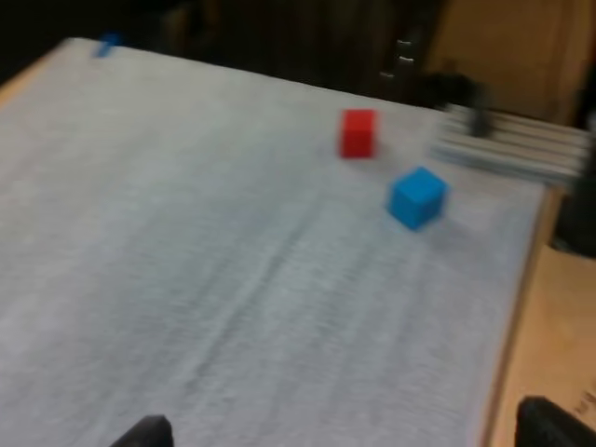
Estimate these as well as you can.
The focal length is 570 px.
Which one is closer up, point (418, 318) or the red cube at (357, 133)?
Point (418, 318)

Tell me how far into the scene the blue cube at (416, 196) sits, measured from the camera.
47.2 cm

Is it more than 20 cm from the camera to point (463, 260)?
Yep

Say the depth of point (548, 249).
48.1 cm

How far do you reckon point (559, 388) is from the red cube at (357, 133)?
27.5 cm

